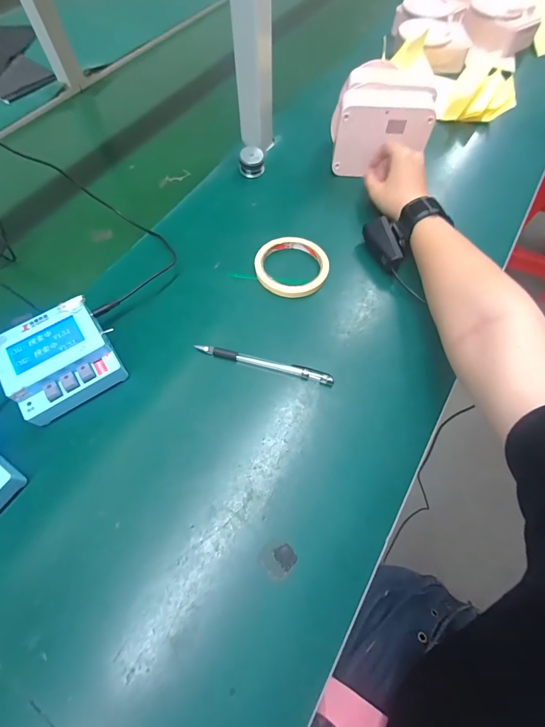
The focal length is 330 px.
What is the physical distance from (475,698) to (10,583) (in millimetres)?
399

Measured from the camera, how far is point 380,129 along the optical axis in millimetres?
466

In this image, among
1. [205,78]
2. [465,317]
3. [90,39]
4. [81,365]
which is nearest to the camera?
[465,317]

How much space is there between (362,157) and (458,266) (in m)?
0.27

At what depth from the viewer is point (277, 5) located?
1.03m

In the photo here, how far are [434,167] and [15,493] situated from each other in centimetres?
80.3

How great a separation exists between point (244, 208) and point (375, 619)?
569mm

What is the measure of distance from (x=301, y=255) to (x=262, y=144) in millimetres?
225

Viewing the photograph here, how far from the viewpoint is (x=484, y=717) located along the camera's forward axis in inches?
8.47

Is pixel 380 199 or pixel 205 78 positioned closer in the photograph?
pixel 380 199

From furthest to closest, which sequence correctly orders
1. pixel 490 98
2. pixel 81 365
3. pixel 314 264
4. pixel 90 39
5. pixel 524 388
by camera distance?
1. pixel 90 39
2. pixel 490 98
3. pixel 314 264
4. pixel 81 365
5. pixel 524 388

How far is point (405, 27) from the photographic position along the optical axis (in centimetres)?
63.0

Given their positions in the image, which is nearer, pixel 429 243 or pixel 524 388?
pixel 524 388

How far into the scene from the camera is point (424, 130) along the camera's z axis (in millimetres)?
460

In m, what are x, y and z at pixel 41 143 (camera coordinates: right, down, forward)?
(-0.466, -0.445, 0.662)

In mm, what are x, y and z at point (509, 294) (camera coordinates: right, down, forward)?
(203, -59, 289)

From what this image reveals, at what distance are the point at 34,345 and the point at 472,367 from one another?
41.8 cm

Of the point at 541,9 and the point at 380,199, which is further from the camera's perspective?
the point at 541,9

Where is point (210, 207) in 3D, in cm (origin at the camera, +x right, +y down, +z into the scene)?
(-9.4, -23.5, 49.8)

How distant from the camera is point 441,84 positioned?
0.59 m

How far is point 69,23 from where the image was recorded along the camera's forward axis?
76.3cm

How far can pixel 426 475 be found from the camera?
607mm

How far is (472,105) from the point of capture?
57.3 cm
